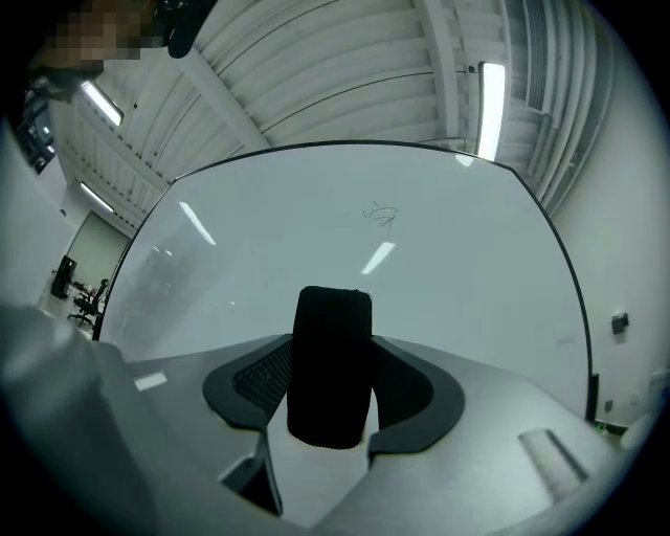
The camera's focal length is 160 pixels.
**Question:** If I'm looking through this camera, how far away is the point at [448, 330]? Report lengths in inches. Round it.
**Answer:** 5 in.

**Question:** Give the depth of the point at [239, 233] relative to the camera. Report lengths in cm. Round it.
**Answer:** About 22 cm.

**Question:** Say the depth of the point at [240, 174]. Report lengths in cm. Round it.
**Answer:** I'd say 31 cm.

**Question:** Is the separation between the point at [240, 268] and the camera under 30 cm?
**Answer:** Yes

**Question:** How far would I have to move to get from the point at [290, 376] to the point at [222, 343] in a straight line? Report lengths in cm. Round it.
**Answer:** Close to 12 cm.

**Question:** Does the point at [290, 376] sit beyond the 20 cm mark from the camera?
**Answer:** No

